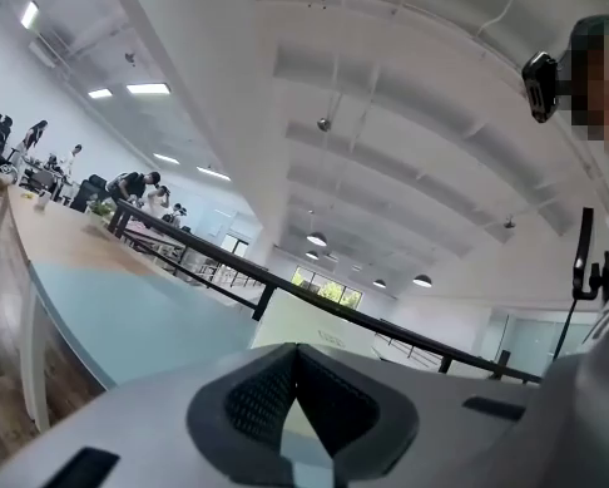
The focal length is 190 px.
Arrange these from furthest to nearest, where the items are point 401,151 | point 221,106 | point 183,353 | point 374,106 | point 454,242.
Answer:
point 454,242 → point 401,151 → point 374,106 → point 221,106 → point 183,353

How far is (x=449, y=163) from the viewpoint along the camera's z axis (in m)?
2.49

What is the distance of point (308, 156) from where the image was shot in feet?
11.79

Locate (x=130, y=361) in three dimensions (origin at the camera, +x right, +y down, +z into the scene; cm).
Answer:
(-32.5, 21.8, 23.5)

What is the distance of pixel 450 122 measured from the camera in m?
1.80

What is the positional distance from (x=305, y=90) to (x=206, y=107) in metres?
1.43

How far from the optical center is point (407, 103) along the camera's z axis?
1.86 meters

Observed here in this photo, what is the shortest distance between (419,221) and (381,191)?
114.4cm

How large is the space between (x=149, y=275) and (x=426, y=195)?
4.02 m

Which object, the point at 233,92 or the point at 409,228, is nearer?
the point at 233,92

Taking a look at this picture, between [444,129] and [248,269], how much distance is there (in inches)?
107.91

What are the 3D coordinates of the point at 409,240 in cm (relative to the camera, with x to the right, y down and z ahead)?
(268.1, -11.8, 454.1)

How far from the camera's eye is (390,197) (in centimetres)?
371.2

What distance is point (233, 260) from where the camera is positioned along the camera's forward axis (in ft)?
3.51

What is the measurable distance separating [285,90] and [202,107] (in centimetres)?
141.8

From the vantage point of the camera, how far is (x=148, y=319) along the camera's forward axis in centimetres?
40.6

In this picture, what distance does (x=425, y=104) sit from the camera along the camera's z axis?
70.15 inches

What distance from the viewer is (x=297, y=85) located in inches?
84.83

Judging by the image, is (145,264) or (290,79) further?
(290,79)

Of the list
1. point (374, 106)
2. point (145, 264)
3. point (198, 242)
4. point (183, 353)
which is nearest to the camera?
point (183, 353)

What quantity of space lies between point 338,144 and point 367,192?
1.23 m

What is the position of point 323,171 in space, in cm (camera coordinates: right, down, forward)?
(40.6, -150.4, 379.1)
